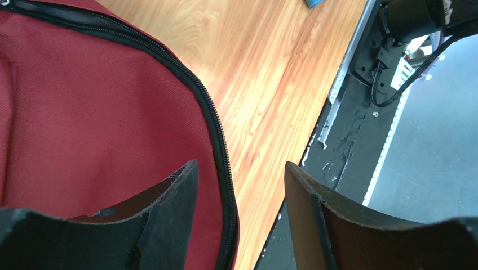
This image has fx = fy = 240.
Which side edge, right or left, would the red fabric at column 103, row 127 leave the frame through if it took the shortest horizontal path out?
left
Ignoring the half of the frame that the black zipper at column 132, row 35 is in, which half remains to look at, left or right?
right
